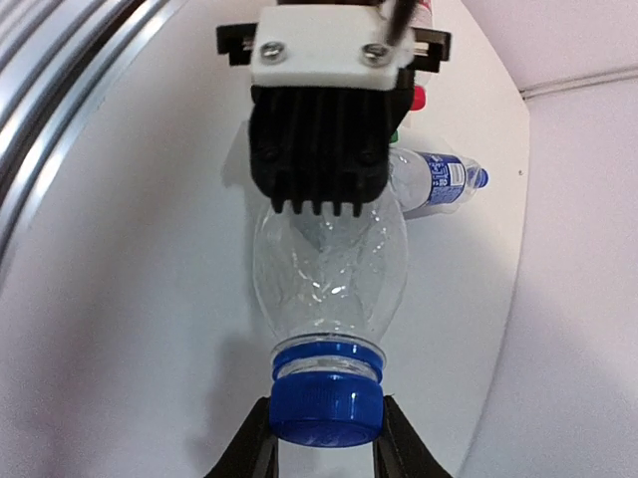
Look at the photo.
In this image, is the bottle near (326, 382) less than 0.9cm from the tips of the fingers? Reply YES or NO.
NO
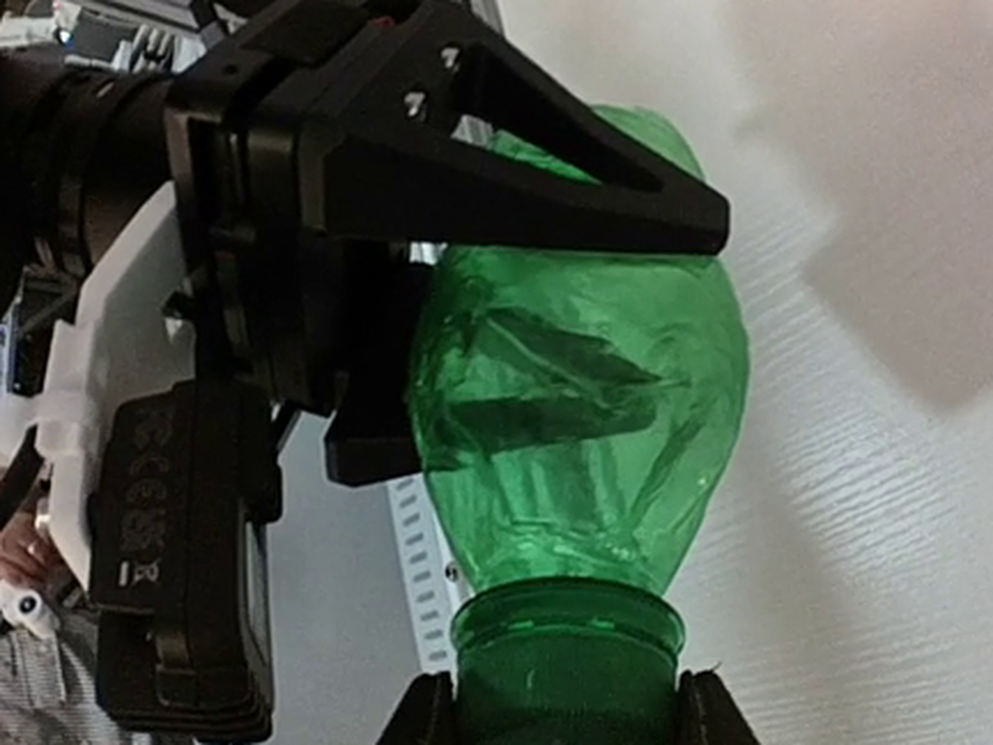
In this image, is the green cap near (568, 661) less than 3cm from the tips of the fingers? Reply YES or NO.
YES
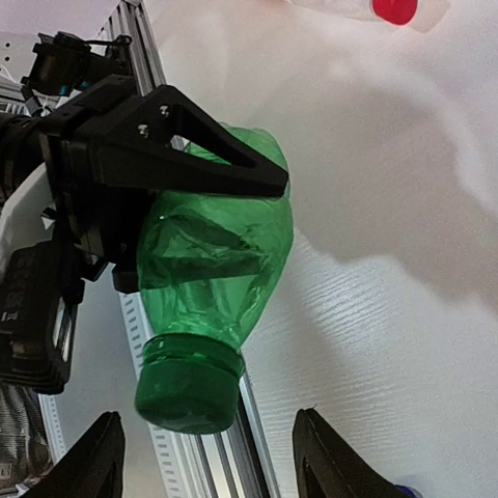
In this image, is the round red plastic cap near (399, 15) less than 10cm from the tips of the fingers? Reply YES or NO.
NO
